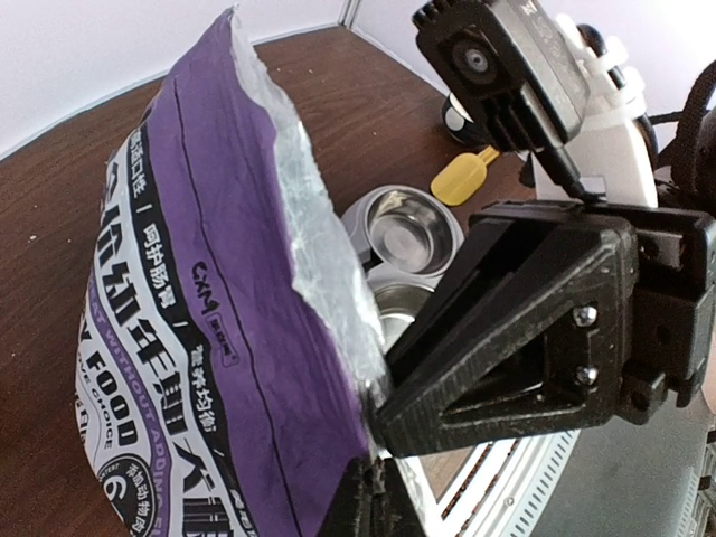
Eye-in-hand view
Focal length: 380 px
less depth (the spot at pixel (x=223, y=181) vs the spot at pixel (x=546, y=308))	the spot at pixel (x=546, y=308)
less depth (the spot at pixel (x=577, y=455) vs the spot at pixel (x=424, y=383))	the spot at pixel (x=424, y=383)
less depth (the spot at pixel (x=156, y=41) vs the spot at pixel (x=261, y=222))	the spot at pixel (x=261, y=222)
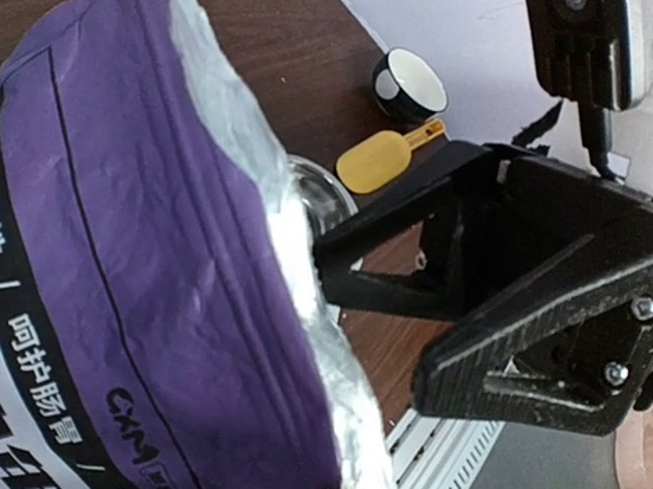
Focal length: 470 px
less depth (the spot at pixel (x=235, y=4) vs the spot at pixel (x=231, y=400))	the spot at pixel (x=231, y=400)
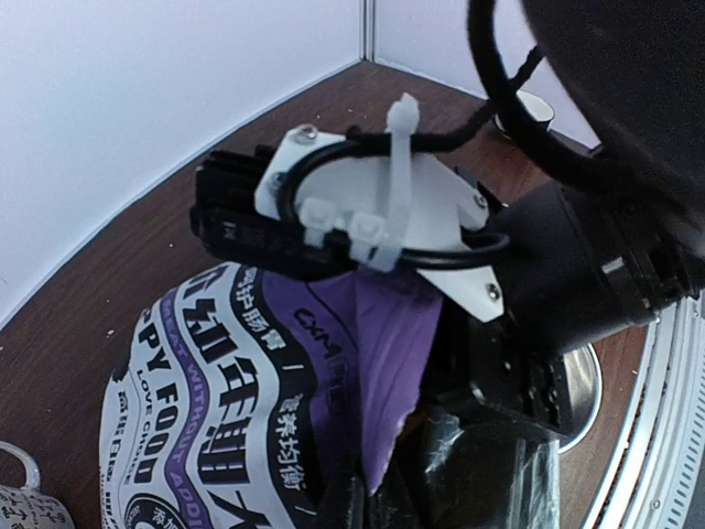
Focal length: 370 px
less depth (the spot at pixel (x=596, y=211) vs the spot at pixel (x=57, y=313))	the spot at pixel (x=596, y=211)
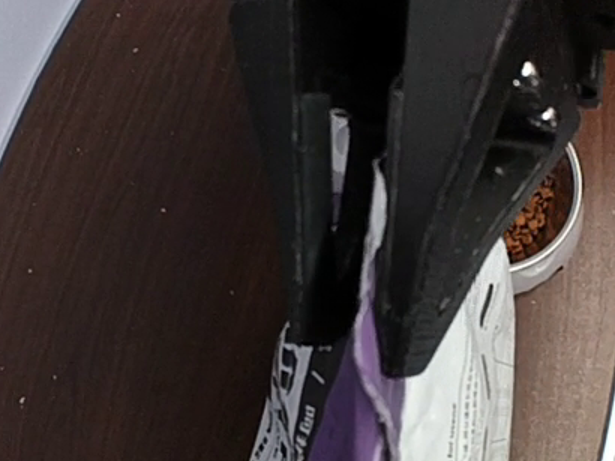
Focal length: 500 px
less depth (the spot at pixel (x=366, y=138) vs the spot at pixel (x=24, y=254))	the spot at pixel (x=366, y=138)
